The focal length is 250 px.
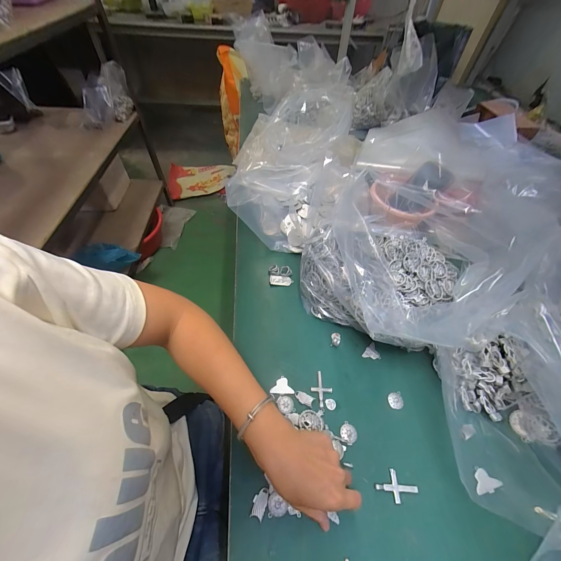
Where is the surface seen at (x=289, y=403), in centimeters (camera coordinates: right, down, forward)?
(1.4, 18.2, 37.8)

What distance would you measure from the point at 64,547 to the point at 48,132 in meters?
1.469

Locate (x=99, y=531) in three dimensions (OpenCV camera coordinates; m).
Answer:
(-0.114, 0.159, 0.161)

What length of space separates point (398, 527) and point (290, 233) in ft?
1.604

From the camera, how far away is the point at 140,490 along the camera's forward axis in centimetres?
19.7

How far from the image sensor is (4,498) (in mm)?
135

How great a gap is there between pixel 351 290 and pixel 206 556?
1.452 feet

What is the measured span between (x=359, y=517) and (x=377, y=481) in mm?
46

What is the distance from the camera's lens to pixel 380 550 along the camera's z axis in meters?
0.290

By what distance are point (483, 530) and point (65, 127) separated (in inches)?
67.86

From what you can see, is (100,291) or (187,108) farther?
(187,108)

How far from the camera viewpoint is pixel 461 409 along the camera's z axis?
38.1cm

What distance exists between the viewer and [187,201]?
69.99 inches

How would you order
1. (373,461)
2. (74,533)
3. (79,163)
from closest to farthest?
1. (74,533)
2. (373,461)
3. (79,163)

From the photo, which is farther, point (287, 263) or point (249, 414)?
point (287, 263)

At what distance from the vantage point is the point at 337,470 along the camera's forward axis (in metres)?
0.280

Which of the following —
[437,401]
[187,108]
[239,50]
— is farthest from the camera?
[187,108]

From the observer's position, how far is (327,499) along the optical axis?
261mm

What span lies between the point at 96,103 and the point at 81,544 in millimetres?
1484

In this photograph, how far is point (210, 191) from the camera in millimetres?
1781

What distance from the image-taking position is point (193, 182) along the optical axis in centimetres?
182.4

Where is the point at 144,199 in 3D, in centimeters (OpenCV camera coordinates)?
(-77.4, -45.9, 144.9)

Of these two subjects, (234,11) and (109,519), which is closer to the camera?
(109,519)
